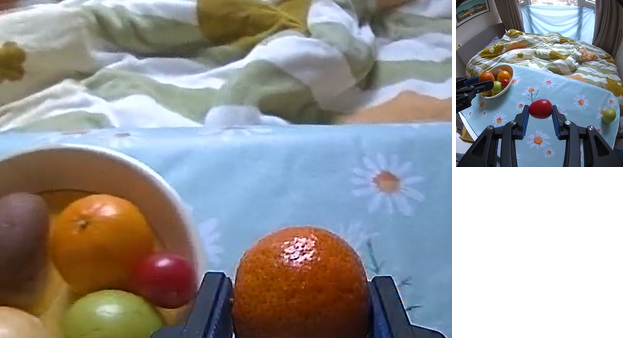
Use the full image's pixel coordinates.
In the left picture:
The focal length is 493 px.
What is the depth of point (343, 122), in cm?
60.9
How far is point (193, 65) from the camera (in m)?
0.68
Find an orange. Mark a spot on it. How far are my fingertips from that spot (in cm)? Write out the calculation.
Where the fingertips would meet: pixel (298, 290), depth: about 13.1 cm
Orange: pixel (301, 303), depth: about 10.3 cm
Forward = object depth - fingertip depth = 10.3 - 13.1 = -2.8 cm
Right of the fingertips: about 0.1 cm
Down from the fingertips: about -0.4 cm
Straight-line distance = sqrt(forward^2 + right^2 + down^2) = sqrt((-2.8)^2 + 0.1^2 + (-0.4)^2) = 2.8 cm
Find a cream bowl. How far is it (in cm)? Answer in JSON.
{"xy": [177, 210], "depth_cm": 27.3}
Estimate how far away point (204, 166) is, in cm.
34.0
